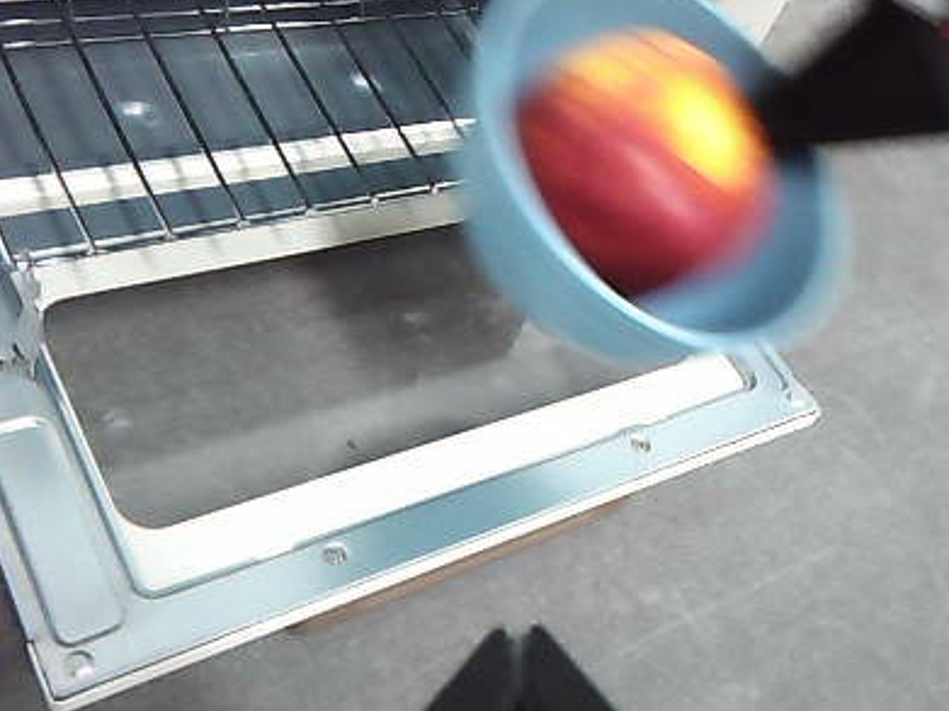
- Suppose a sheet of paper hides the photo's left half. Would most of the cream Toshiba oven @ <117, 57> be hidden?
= yes
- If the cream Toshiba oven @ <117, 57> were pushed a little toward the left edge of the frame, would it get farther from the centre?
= yes
